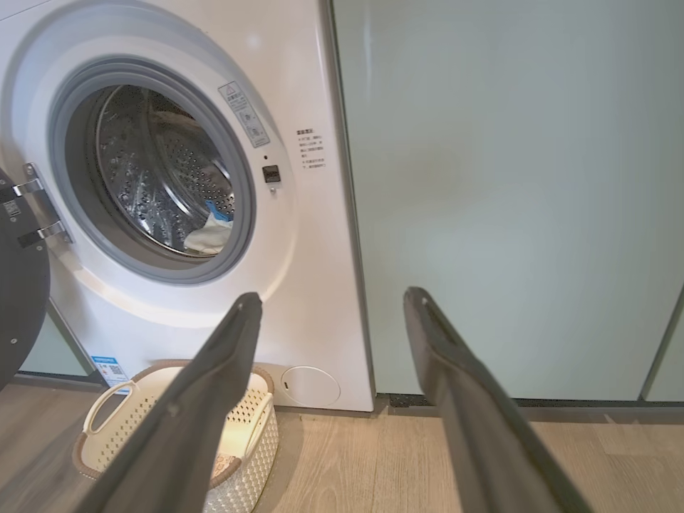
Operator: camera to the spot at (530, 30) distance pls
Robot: The depth is 0.334 m.
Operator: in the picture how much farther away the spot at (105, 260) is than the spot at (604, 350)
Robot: 0.078 m behind.
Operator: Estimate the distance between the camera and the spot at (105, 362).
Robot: Around 0.714 m.
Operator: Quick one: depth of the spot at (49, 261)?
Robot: It's about 0.549 m away.
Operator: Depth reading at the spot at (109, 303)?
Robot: The spot at (109, 303) sits about 0.613 m away.
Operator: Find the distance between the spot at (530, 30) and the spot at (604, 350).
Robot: Close to 0.443 m.
